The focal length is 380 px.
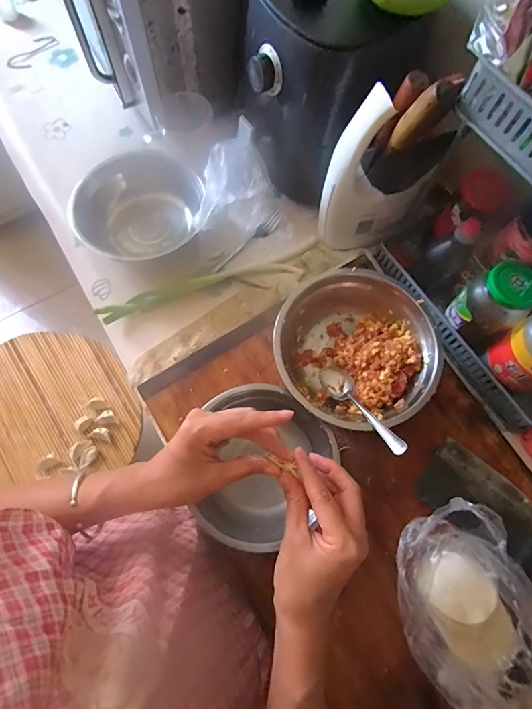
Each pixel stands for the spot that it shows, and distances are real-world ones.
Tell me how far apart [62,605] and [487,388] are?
0.550 m

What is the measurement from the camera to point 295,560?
29.3 cm

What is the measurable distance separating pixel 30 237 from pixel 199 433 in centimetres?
157.4

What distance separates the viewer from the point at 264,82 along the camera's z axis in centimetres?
48.5

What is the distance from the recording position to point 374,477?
487 millimetres

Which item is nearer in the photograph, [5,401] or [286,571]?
[286,571]

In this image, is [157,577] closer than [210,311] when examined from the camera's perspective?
Yes

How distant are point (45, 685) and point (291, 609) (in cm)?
16.4

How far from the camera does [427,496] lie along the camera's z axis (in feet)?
1.557

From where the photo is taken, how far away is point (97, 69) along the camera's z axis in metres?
0.646

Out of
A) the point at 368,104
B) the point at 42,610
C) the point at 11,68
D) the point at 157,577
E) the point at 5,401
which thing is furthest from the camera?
the point at 5,401

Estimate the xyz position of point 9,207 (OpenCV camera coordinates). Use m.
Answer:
(-0.971, -0.556, 1.420)

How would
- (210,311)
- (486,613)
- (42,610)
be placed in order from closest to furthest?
(42,610) → (486,613) → (210,311)

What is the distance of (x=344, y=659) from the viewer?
1.421 ft

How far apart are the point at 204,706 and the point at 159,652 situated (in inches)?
2.69

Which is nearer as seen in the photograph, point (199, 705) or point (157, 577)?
point (199, 705)

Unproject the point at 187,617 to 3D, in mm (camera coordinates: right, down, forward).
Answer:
(-61, 205, 294)

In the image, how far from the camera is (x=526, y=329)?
0.463 meters

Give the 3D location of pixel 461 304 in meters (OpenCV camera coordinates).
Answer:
(0.264, -0.068, 0.509)

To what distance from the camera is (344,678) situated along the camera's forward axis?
0.426 meters

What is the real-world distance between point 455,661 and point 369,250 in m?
0.550

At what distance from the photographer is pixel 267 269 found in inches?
24.04

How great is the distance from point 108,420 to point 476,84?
38.37 inches
